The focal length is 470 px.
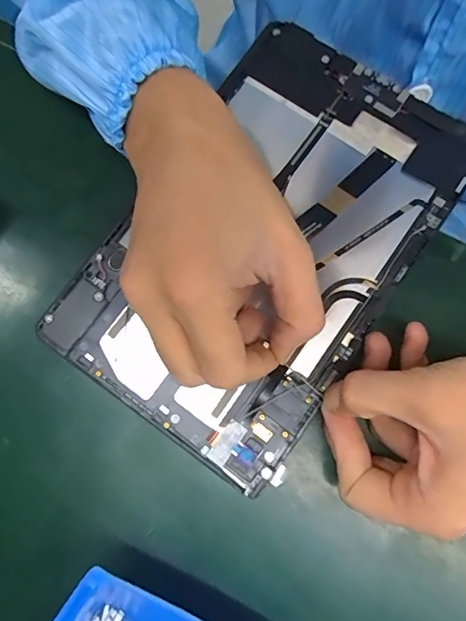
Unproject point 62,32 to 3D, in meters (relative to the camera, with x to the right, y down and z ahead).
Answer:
(-0.083, -0.135, 0.223)

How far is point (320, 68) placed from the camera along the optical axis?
27.8 centimetres

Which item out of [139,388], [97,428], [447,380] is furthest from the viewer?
[97,428]

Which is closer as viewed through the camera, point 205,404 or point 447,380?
point 447,380

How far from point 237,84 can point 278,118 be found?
1.40 inches

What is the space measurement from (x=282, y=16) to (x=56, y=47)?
0.16 meters

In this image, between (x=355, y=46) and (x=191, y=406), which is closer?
(x=191, y=406)

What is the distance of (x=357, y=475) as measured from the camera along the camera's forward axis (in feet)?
0.77

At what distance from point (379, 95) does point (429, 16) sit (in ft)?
0.15

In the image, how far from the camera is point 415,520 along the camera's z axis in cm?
21.1

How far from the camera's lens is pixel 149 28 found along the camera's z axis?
220mm

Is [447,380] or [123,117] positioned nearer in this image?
[447,380]

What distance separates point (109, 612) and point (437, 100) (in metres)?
0.35

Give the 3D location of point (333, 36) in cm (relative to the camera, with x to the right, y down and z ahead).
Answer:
(6.4, -17.5, 29.2)

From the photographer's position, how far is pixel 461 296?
288 millimetres

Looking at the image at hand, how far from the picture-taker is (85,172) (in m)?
0.30

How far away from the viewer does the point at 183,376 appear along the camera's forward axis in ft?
0.73

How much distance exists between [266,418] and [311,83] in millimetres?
198

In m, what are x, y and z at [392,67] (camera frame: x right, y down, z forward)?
(0.099, -0.151, 0.285)

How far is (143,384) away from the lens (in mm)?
258

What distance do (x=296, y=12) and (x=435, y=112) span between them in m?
0.11

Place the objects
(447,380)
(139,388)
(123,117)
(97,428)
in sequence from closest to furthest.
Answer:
(447,380), (123,117), (139,388), (97,428)

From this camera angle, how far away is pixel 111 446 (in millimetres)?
286
